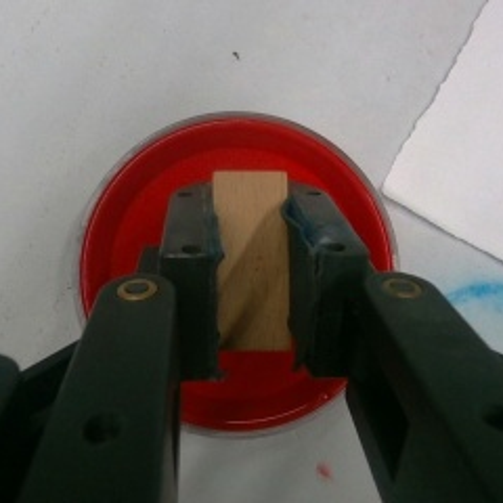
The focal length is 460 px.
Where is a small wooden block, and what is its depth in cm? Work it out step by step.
Location: (248, 191)
Endpoints: (249, 172), (253, 348)
Size in pixels = sqrt((253 - 249)^2 + (348 - 172)^2) = 176 px
Real size: about 3.8 cm
Depth = focal length * real size / size in pixels = 460 * 3.8 / 176 = 9.9 cm
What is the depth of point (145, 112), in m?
0.127
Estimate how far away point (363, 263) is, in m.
0.080
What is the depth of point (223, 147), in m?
0.114
